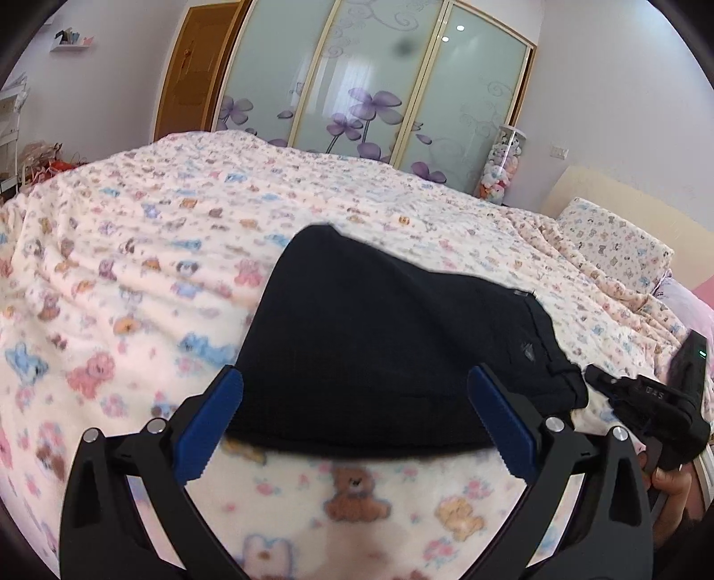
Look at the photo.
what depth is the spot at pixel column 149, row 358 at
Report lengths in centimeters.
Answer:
14.2
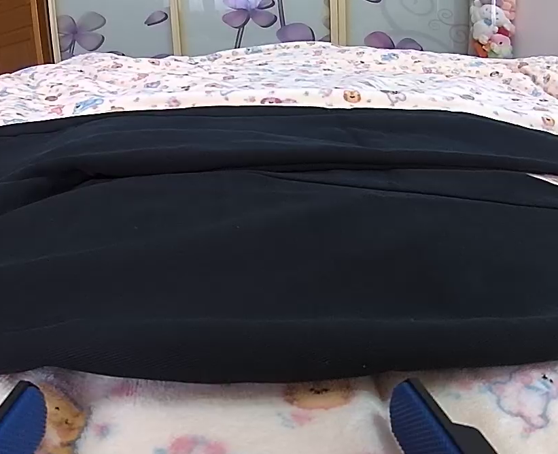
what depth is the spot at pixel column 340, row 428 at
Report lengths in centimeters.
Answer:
10.9
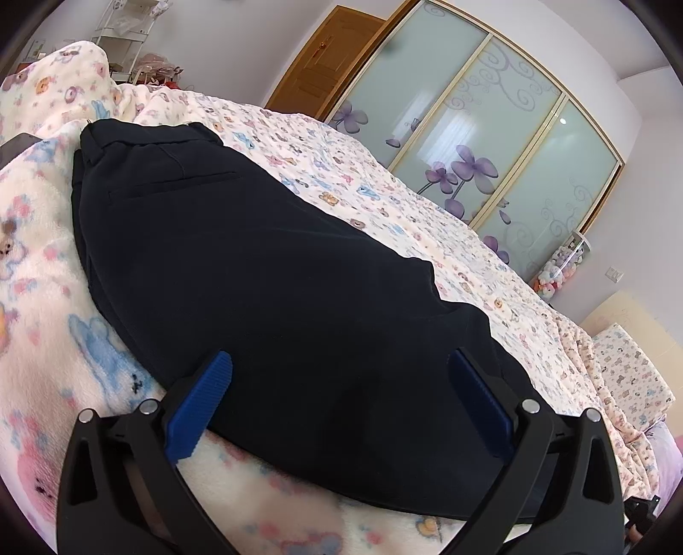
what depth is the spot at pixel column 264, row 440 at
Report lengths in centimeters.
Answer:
8.9
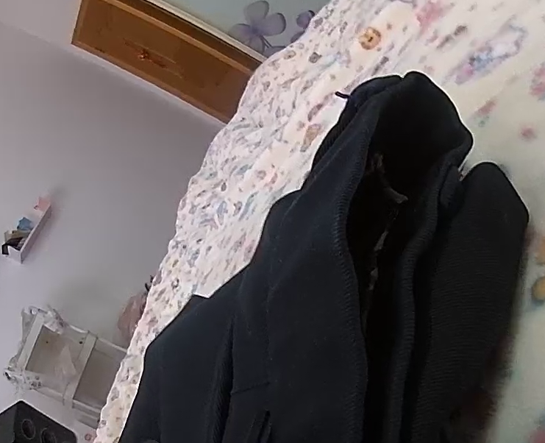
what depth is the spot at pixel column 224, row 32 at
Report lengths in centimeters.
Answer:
236.0
